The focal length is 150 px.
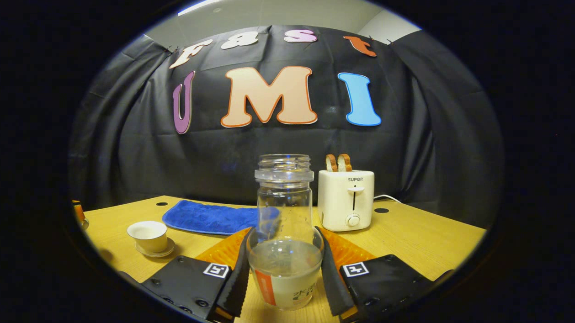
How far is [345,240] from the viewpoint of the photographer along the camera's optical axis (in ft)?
0.324

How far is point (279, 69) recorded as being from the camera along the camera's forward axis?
1.507 ft

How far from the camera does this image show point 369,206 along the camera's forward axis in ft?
0.844

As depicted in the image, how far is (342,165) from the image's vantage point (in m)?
0.366

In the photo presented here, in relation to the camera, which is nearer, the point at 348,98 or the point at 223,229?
the point at 223,229

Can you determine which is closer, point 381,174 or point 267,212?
point 267,212

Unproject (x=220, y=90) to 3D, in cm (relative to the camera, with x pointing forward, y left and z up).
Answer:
(47.2, 26.3, 32.2)

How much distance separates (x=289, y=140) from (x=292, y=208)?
40.5 centimetres

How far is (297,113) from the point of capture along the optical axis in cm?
46.1

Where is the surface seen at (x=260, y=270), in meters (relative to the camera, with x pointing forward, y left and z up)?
(0.071, 0.018, -0.084)

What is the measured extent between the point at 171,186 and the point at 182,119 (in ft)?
1.136

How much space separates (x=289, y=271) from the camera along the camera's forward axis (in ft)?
0.226

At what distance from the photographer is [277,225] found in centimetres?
8.5

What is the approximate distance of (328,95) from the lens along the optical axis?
0.456 meters

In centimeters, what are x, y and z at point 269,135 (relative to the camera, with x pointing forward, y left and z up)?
(47.5, 5.8, 9.9)

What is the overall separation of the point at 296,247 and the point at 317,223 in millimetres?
296

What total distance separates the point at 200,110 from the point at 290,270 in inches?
25.15

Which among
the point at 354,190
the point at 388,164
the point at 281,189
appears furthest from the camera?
the point at 388,164

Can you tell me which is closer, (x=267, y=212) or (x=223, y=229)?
(x=267, y=212)

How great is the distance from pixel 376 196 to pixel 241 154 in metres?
0.528

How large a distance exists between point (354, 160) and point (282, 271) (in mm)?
459

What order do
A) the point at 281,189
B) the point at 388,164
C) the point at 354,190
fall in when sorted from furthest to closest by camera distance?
the point at 388,164
the point at 354,190
the point at 281,189

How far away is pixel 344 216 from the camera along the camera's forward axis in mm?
265
